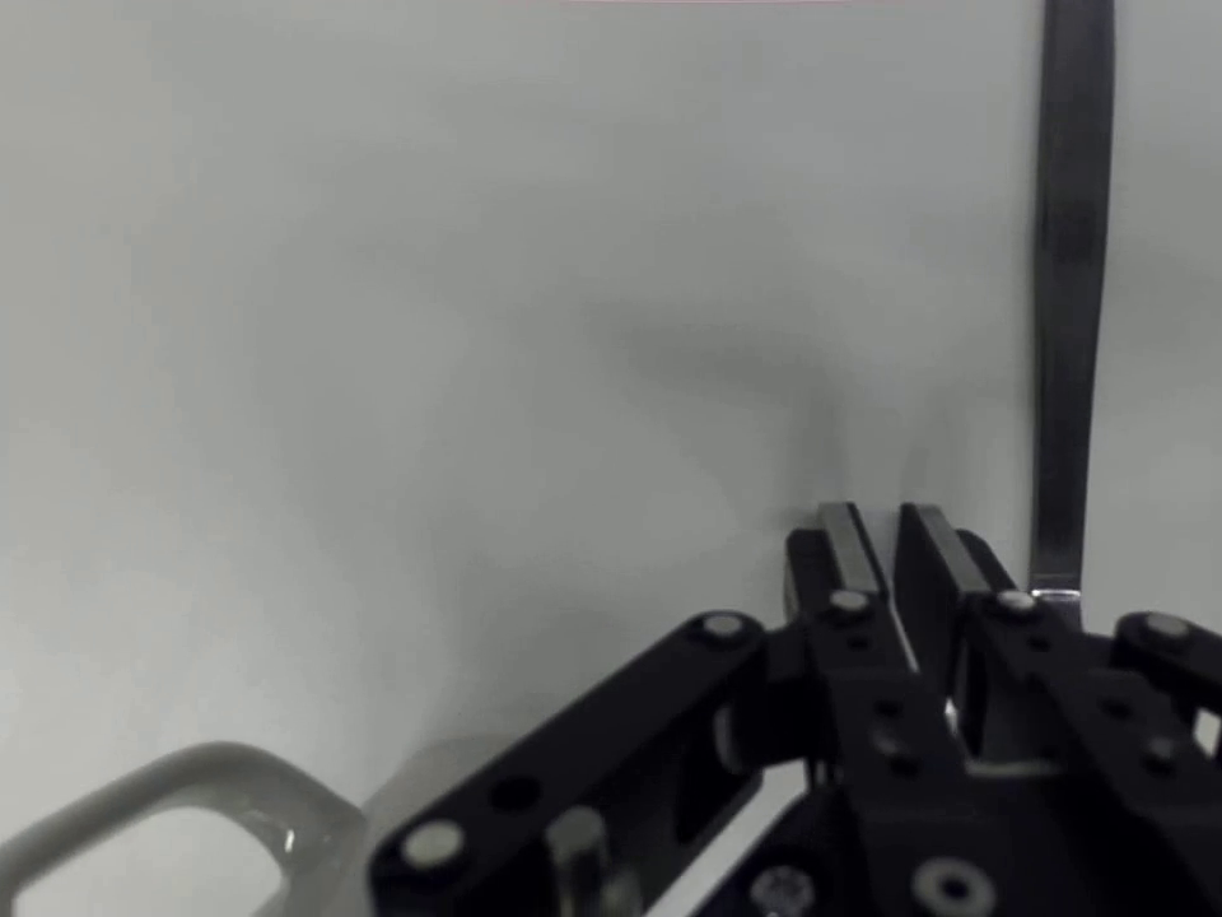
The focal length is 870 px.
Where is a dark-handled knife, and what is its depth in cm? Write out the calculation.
Location: (1071, 254)
Endpoints: (1033, 298), (1101, 301)
Size in the image = sqrt((1101 - 1033)**2 + (301 - 298)**2) = 68 px
Physical size ~ 1.2 cm
Depth = focal length * physical size / size in the image = 870 * 1.2 / 68 = 15.4 cm
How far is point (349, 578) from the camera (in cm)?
17.9
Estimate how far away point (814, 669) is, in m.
0.112
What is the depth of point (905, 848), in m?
0.073
